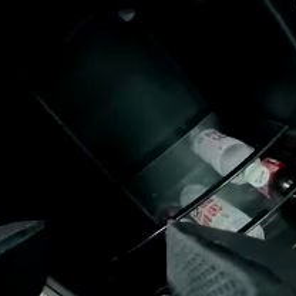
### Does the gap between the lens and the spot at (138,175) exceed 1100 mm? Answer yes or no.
no

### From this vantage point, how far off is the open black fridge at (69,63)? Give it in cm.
40.9 cm

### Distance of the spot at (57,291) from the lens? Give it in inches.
7.8 in

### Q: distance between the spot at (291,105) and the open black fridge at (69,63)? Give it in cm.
39.8 cm

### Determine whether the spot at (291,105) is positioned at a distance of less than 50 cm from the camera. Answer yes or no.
yes

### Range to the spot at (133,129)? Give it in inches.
18.5 in

